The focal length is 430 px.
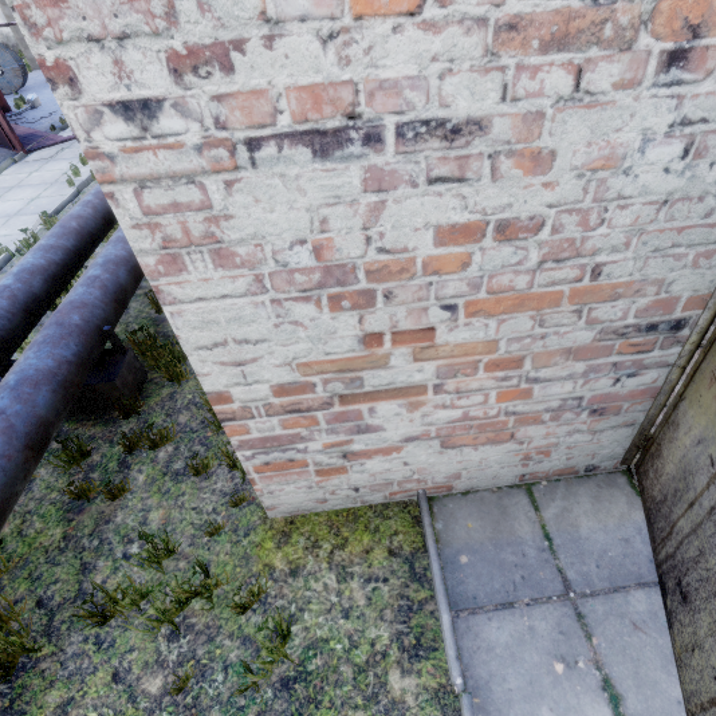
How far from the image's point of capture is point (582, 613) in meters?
3.34

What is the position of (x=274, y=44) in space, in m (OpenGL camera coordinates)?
(-0.32, 1.23, -1.64)

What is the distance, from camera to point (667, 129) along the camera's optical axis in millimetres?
1915

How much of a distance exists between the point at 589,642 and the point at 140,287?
7594 millimetres

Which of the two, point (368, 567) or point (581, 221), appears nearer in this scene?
point (581, 221)

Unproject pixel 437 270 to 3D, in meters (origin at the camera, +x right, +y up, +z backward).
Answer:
(0.46, 0.51, -2.40)

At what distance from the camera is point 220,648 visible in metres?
3.52

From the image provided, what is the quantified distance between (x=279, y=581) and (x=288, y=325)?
242cm

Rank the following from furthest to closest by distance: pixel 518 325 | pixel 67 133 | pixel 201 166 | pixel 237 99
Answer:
pixel 67 133, pixel 518 325, pixel 201 166, pixel 237 99

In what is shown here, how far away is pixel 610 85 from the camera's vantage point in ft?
5.82

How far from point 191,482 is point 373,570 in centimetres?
210

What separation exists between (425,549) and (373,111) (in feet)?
11.3

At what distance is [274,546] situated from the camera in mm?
4028

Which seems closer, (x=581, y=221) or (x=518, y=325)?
(x=581, y=221)

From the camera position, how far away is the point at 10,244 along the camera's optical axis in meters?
9.08

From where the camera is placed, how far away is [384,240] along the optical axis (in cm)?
225

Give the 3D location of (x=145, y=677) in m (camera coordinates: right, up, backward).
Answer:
(-1.57, -2.37, -3.45)

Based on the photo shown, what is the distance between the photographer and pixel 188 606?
3762 mm

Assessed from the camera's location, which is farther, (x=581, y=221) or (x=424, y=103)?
(x=581, y=221)

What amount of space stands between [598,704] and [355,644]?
1.73m

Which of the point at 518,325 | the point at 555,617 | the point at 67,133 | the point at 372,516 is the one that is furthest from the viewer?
the point at 67,133

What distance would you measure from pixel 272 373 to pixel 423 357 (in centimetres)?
100

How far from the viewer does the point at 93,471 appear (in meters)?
4.85
